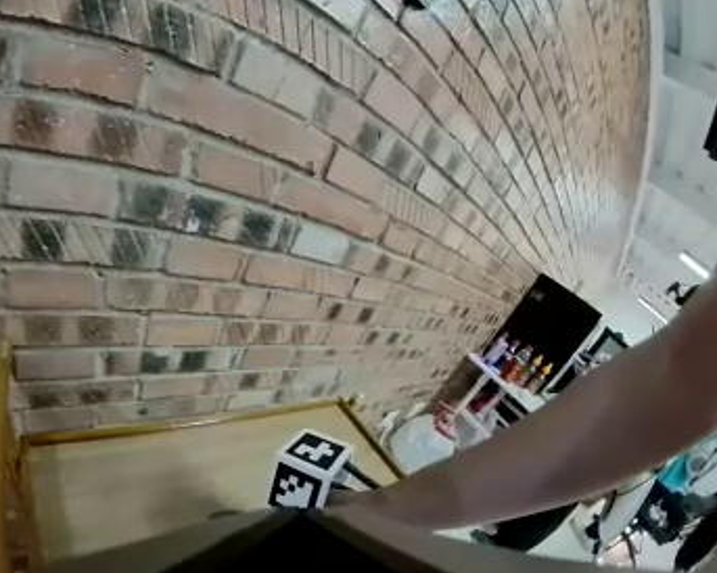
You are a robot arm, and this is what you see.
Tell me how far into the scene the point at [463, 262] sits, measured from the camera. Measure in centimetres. 90.3 cm
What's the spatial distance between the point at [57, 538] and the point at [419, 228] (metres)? 0.782 m
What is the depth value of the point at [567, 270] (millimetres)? 1918 mm
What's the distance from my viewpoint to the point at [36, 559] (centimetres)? 14.2 cm
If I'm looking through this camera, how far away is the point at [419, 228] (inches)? 26.9 in
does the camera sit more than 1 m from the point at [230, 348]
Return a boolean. false
